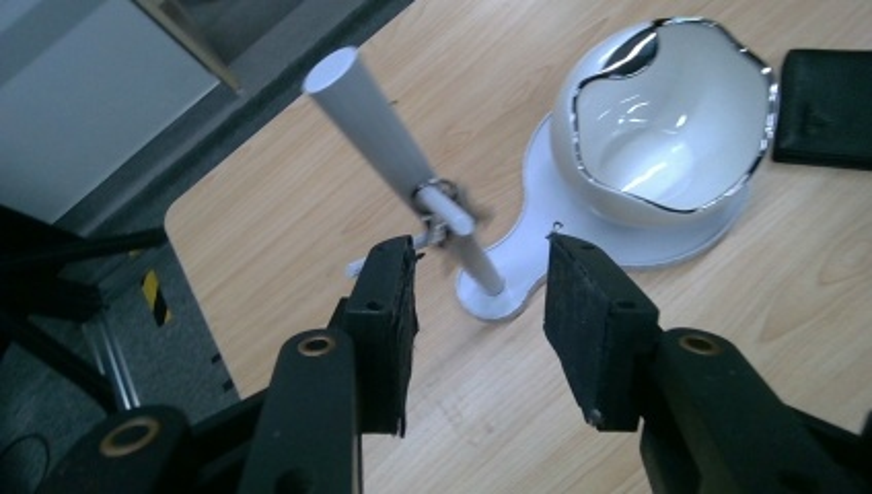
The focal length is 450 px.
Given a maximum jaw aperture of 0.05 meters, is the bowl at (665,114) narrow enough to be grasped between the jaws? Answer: No.
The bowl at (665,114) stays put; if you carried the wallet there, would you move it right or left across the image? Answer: Left.
